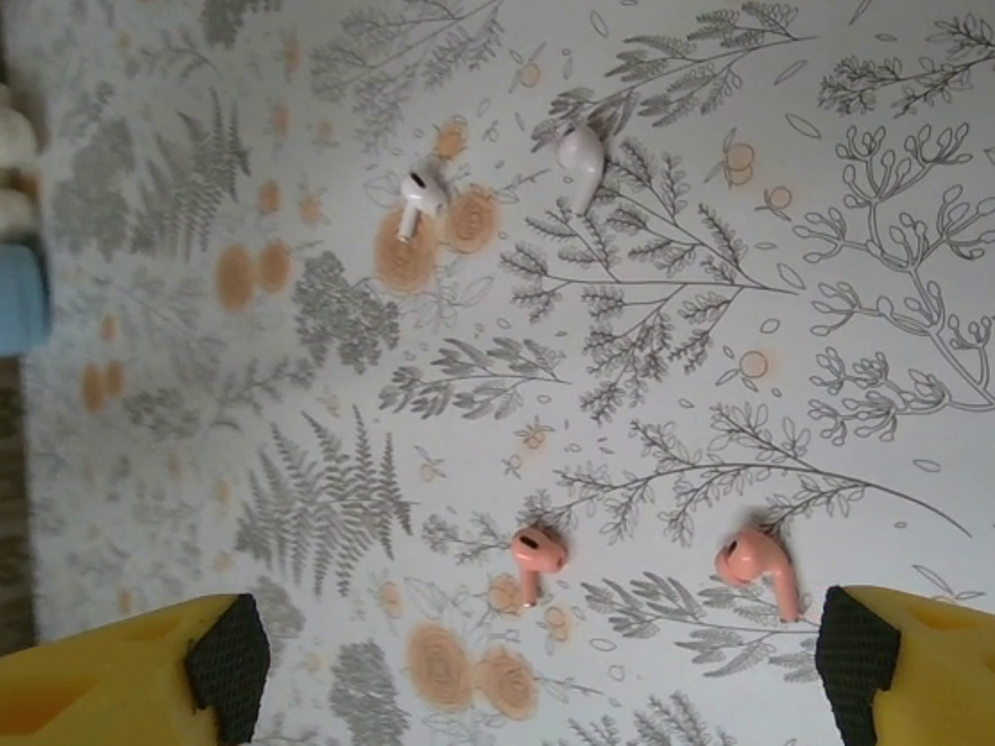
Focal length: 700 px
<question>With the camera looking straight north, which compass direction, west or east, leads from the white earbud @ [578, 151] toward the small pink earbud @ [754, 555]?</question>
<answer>east</answer>
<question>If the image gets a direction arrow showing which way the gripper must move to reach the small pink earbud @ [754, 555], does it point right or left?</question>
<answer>right</answer>
